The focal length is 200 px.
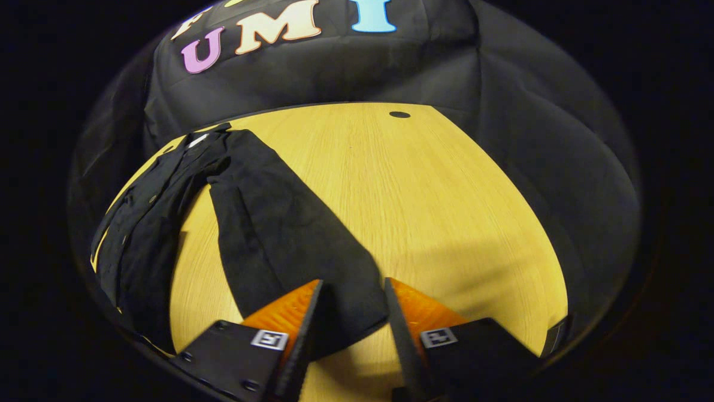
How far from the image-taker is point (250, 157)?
0.311 metres

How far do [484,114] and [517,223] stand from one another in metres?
0.750

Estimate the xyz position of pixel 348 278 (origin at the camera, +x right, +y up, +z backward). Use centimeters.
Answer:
(-0.7, -7.3, -15.3)

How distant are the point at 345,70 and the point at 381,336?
2.886ft

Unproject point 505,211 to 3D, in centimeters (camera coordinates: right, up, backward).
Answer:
(20.5, -0.9, -21.6)

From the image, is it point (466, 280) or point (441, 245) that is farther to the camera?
point (441, 245)

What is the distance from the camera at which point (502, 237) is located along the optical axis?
0.185 metres

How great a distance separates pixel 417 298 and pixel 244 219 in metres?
0.202

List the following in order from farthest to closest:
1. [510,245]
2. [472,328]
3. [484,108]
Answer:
[484,108] > [510,245] > [472,328]

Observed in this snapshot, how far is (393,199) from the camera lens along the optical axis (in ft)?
0.757

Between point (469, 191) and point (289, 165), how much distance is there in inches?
10.68

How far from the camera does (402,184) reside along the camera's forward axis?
25.1 centimetres

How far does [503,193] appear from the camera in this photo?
242 millimetres

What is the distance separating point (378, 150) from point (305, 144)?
0.137 metres

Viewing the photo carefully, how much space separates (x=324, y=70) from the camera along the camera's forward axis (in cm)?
62.5

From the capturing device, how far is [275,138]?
1.278ft

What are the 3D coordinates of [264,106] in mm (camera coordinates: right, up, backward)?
(-404, 496, -724)

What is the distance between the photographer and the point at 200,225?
20.4cm

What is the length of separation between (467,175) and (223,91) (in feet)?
3.324

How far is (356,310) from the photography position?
130 mm

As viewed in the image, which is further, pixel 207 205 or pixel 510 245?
pixel 207 205

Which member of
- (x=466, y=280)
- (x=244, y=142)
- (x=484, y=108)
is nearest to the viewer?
(x=466, y=280)
